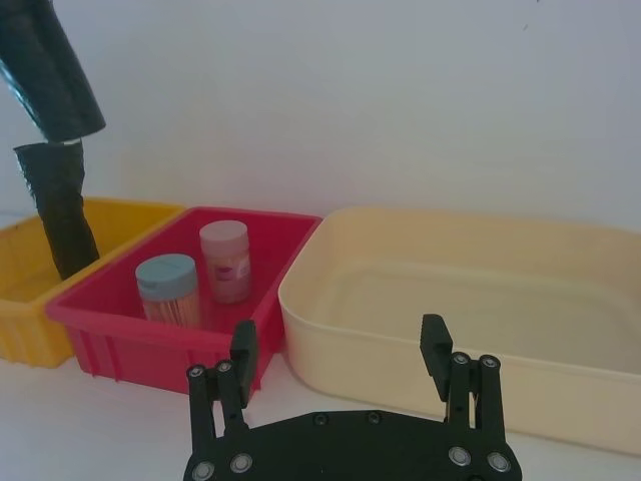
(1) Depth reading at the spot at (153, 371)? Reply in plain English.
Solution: Depth: 31.3 centimeters.
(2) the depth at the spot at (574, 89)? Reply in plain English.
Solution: The depth is 39.6 centimeters.
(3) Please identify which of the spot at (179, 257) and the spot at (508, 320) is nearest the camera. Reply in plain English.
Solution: Pretty sure it's the spot at (179, 257).
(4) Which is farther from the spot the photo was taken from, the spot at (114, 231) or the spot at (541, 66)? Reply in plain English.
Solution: It would be the spot at (114, 231).
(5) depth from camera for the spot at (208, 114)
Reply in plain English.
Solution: It's roughly 53.7 centimeters from the lens.
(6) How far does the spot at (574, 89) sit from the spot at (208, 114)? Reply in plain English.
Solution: About 43.5 centimeters apart.
